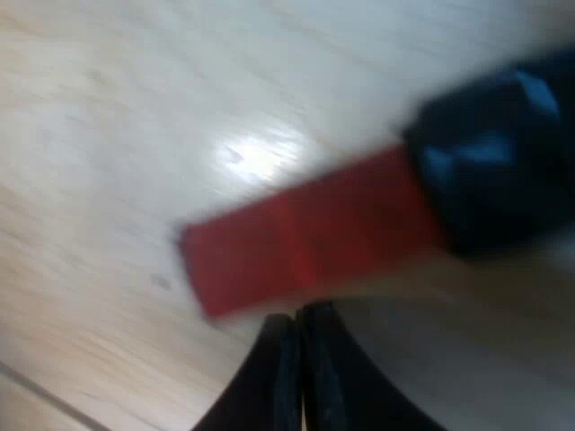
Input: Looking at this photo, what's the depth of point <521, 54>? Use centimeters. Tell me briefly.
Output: 9.2 centimeters from the camera.
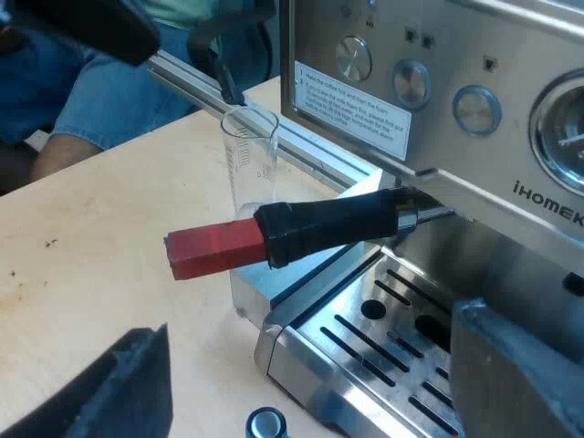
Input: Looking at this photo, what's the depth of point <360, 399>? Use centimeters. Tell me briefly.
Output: 36.9 centimeters from the camera.
